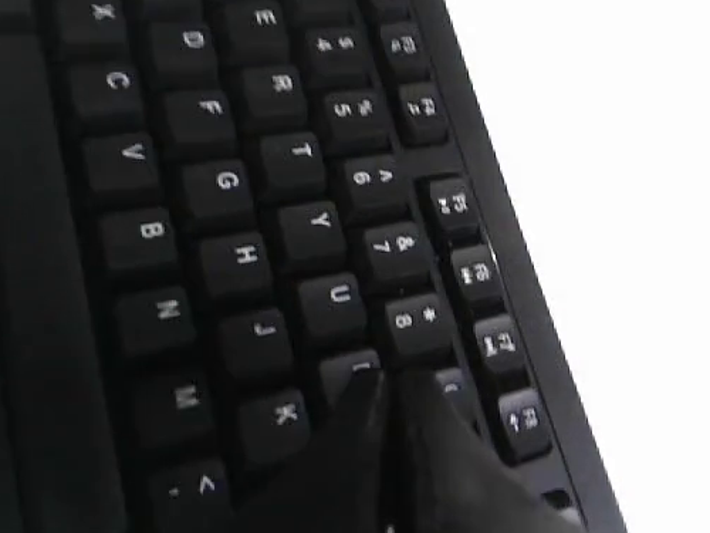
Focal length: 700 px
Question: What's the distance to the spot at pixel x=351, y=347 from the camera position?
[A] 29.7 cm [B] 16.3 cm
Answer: [B]

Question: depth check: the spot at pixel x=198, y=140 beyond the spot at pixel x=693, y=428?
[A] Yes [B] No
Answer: [B]

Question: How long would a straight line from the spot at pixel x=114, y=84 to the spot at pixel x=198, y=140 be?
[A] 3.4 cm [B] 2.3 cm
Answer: [B]

